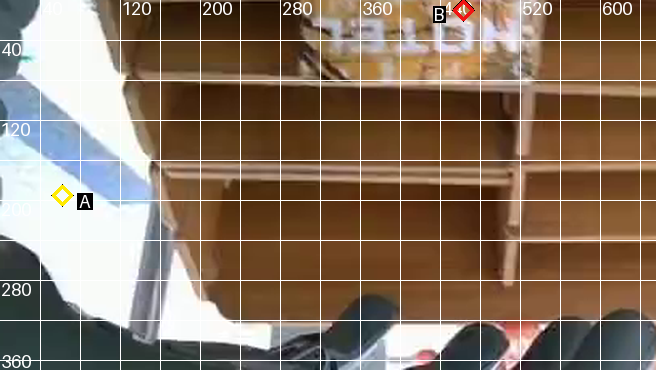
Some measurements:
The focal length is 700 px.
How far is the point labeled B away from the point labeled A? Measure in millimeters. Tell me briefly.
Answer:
My estimate is 2128 millimeters.
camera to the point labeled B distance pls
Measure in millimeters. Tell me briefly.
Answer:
Estimated at 159 millimeters.
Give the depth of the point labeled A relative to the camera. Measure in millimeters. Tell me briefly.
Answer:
Roughly 2146 millimeters.
